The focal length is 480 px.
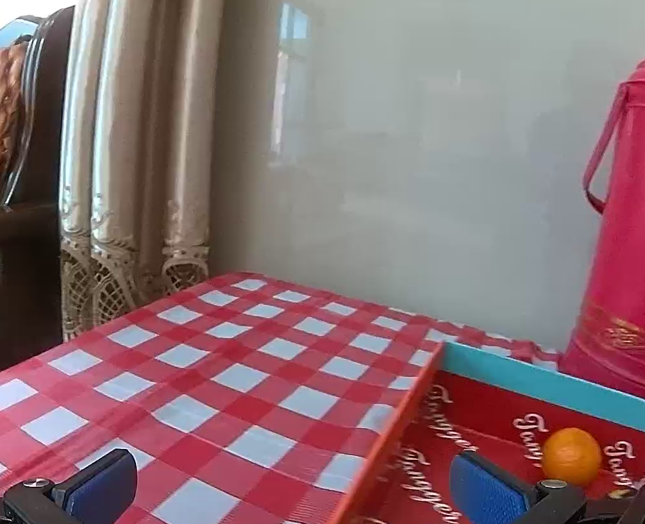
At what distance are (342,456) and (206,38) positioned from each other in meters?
0.512

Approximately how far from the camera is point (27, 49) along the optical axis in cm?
58.4

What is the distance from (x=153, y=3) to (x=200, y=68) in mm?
108

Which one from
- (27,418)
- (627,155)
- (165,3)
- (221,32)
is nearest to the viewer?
(27,418)

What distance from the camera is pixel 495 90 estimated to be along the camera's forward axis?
0.489 meters

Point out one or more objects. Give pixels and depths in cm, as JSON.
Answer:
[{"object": "orange", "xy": [572, 455], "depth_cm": 23.0}]

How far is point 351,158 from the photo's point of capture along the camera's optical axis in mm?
569

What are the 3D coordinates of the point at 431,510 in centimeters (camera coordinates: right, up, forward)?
(5.8, -12.5, 21.8)

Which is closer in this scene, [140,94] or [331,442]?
[331,442]

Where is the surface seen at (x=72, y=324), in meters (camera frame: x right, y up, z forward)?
(-0.329, -0.074, 0.566)

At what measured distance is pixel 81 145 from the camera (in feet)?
1.722

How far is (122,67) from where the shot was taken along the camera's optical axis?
497 mm

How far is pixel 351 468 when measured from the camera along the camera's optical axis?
9.57 inches

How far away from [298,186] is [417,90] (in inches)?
7.53

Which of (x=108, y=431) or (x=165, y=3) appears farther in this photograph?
(x=165, y=3)

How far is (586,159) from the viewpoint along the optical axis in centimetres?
45.9

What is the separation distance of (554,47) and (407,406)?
44.8 centimetres

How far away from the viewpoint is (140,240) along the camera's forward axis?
574 mm
